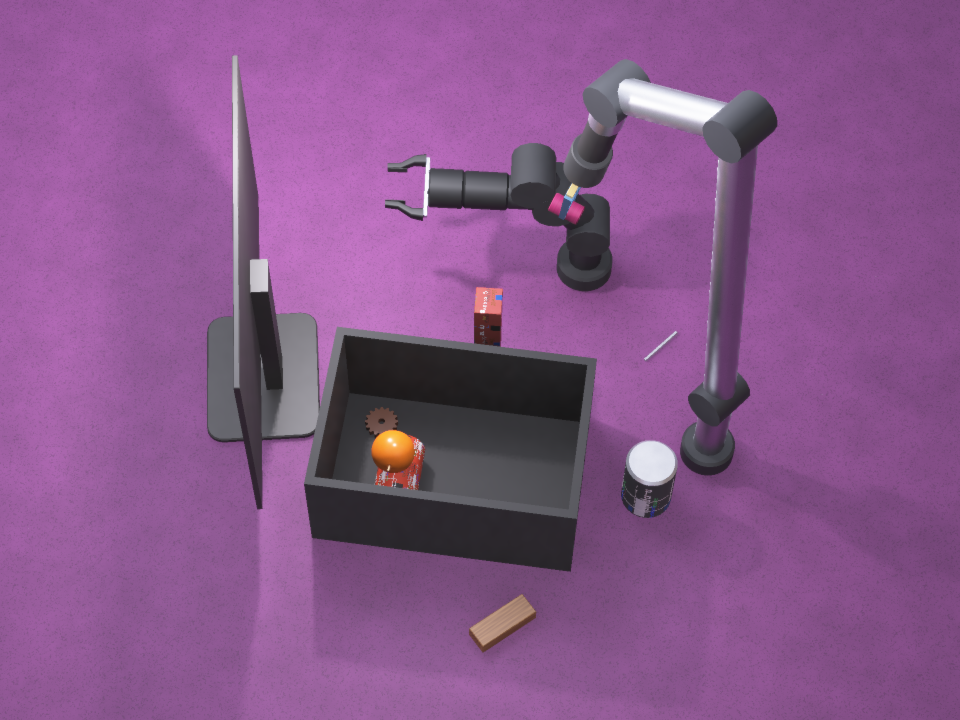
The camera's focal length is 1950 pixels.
In this image, the depth of the can at pixel 649,478 is roughly 2.78m.
From the lens, the block at pixel 502,623 is about 2.76m away.
The actual distance between the cylinder at pixel 572,211 and the gear at pixel 381,417 is close to 0.45m.
The 3D distance between the can at pixel 649,478 and the block at pixel 502,623 comes to 0.29m.
The distance between the lens and the gear at pixel 381,417 is 2.94m.
